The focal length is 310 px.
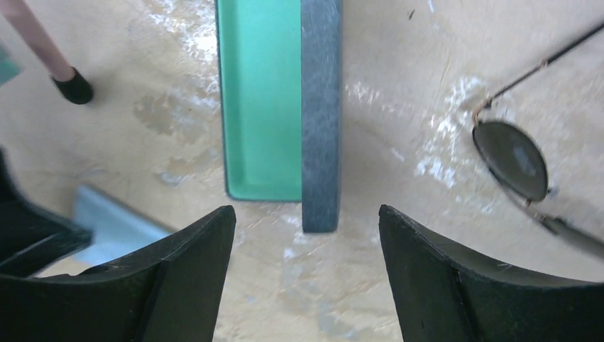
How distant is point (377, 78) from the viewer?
0.212 metres

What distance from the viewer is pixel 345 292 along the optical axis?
0.242 m

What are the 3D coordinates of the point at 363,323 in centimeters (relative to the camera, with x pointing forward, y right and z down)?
(24.5, 4.4, 11.8)

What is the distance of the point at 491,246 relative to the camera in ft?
0.724

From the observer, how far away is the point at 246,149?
0.227 meters

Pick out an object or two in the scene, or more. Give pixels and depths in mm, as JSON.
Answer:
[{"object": "sunglasses", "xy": [511, 160], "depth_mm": 173}, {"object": "green case", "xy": [260, 100], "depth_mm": 220}]

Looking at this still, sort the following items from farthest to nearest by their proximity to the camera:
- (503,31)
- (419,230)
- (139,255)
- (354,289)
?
(354,289), (503,31), (419,230), (139,255)

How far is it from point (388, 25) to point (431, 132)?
3.05 inches

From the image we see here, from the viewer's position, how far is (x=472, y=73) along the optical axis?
0.667 feet

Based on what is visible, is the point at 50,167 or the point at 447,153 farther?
the point at 50,167

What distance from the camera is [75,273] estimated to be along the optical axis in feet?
0.908

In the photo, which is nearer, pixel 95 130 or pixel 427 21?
pixel 427 21

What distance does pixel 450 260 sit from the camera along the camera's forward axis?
0.267 feet

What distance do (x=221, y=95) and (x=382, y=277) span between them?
0.180 m

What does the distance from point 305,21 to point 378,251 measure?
16.8 centimetres

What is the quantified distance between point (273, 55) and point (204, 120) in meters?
0.072

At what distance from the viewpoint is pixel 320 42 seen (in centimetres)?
13.4

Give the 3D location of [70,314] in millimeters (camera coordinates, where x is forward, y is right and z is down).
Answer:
(50, -39, 23)
